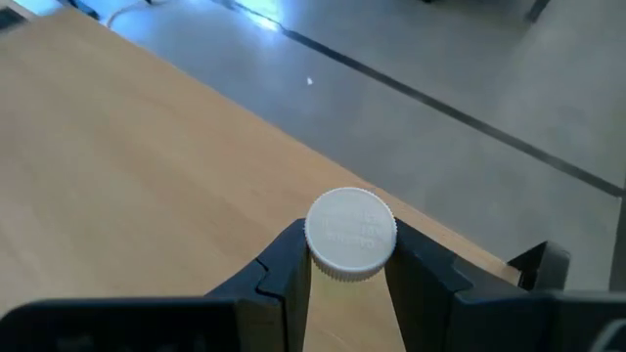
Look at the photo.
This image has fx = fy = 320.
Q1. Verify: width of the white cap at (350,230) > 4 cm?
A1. No

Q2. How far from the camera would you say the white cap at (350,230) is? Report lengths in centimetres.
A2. 9 cm

